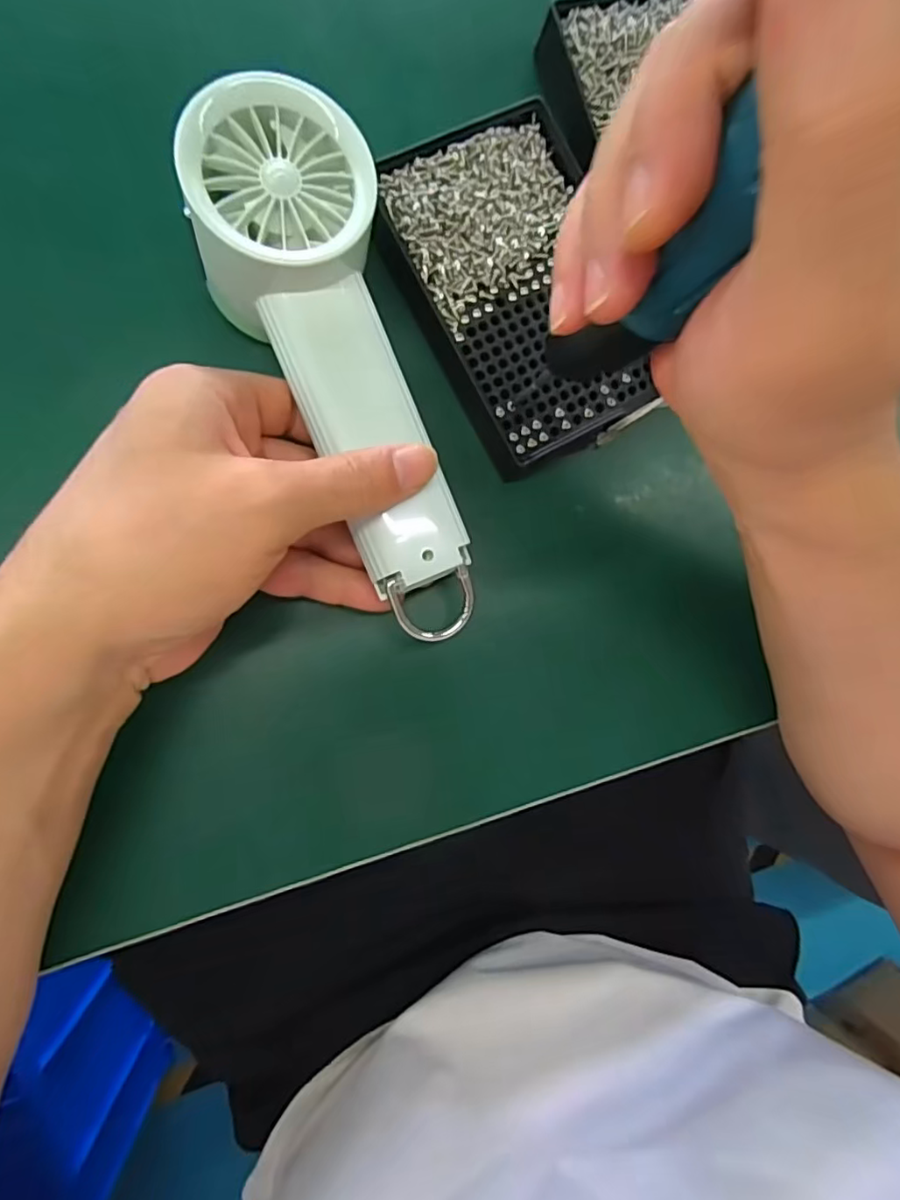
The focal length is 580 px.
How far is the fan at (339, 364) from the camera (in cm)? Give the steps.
Opposite edges: (268, 71), (411, 637)
Actual span ≈ 21.6 cm
Apparent span = sqrt((411 - 268)^2 + (637 - 71)^2) = 584 px
Depth = focal length * actual span / apparent span = 580 * 21.6 / 584 = 21.5 cm
